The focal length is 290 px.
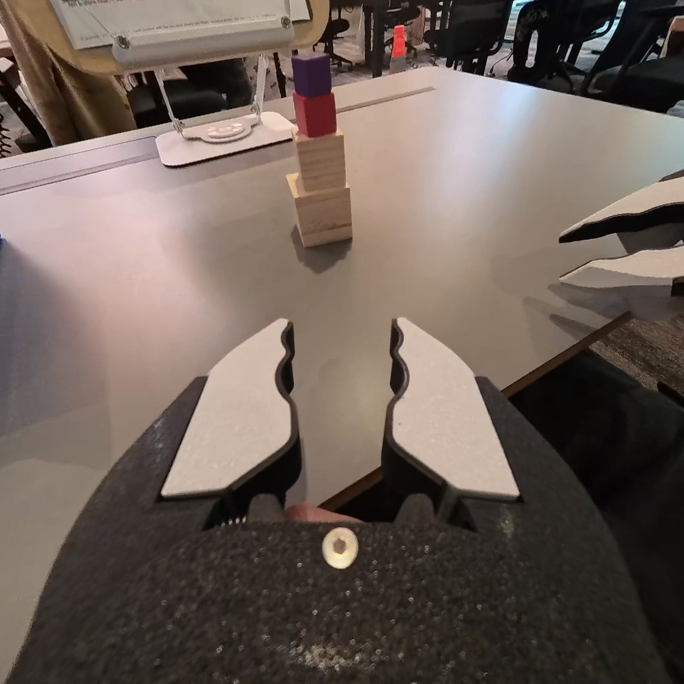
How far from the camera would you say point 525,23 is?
2.633 m

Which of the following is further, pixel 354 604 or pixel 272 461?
pixel 272 461

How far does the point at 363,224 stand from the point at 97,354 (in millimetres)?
265

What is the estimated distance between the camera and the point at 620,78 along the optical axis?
145.2cm

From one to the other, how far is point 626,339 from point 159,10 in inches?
57.88

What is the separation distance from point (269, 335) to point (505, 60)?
5.270 meters

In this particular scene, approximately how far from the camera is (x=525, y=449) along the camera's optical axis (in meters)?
0.069

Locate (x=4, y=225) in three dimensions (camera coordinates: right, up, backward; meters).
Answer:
(-0.415, 0.143, -0.365)

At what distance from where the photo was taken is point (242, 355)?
10.1 centimetres

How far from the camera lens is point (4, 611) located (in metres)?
0.135

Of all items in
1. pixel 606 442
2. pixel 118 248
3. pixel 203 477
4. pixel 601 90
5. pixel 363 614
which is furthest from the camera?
pixel 601 90

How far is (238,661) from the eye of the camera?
38 millimetres

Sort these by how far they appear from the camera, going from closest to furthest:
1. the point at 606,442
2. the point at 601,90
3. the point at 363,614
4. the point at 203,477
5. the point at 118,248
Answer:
the point at 363,614 → the point at 203,477 → the point at 606,442 → the point at 118,248 → the point at 601,90

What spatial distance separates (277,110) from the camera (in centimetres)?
59.4

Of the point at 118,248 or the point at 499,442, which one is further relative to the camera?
the point at 118,248

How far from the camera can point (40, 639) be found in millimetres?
43

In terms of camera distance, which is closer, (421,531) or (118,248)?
(421,531)

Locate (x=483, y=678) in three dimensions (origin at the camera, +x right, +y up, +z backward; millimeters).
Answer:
(18, -42, -37)

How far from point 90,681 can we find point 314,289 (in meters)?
0.236

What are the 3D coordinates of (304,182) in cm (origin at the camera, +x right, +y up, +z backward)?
(-3.3, 13.8, -25.5)

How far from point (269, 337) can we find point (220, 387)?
2.9cm

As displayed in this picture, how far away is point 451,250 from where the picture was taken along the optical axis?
0.278 m

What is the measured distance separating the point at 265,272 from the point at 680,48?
107.26 inches
